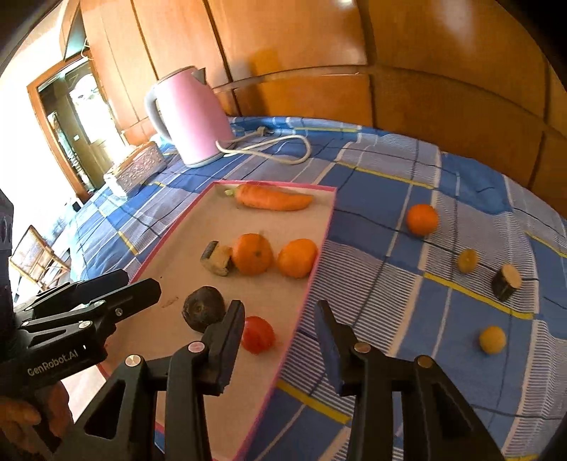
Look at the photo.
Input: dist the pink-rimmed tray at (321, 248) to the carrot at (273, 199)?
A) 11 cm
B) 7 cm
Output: A
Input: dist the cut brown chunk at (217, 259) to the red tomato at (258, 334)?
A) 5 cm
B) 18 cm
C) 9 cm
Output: C
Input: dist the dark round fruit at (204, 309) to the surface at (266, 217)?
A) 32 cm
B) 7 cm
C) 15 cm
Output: C
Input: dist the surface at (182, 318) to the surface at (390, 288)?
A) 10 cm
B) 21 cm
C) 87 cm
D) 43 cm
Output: B
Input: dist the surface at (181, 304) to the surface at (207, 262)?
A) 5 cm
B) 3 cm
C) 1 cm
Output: A
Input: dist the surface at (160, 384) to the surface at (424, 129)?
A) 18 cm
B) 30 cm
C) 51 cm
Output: C
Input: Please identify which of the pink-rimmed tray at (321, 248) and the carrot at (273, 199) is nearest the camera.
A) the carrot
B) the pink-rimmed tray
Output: B
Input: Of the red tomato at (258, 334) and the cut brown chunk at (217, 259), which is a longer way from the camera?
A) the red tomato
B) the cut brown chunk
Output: B
